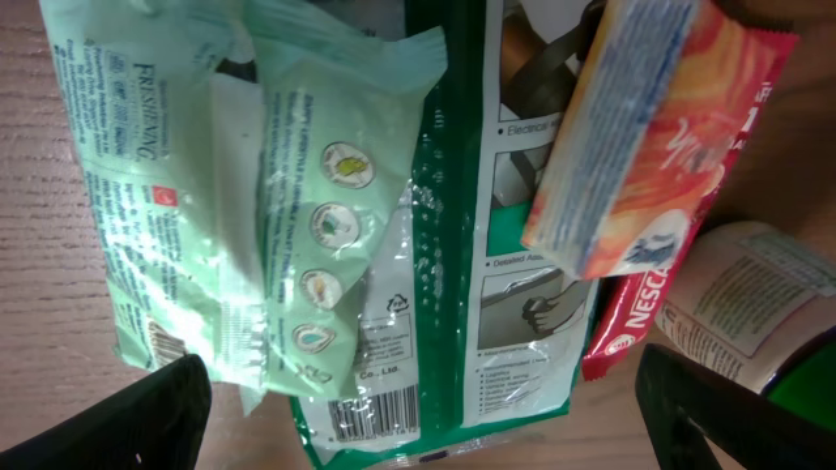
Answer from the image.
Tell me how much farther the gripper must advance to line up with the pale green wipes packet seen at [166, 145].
18 mm
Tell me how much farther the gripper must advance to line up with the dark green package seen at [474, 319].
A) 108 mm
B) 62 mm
B)
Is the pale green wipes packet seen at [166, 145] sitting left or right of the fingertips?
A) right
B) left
B)
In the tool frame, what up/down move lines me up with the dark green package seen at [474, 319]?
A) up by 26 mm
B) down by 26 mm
B)
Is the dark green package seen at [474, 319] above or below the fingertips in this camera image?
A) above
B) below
A)
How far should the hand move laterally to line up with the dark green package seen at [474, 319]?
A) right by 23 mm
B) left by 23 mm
A)
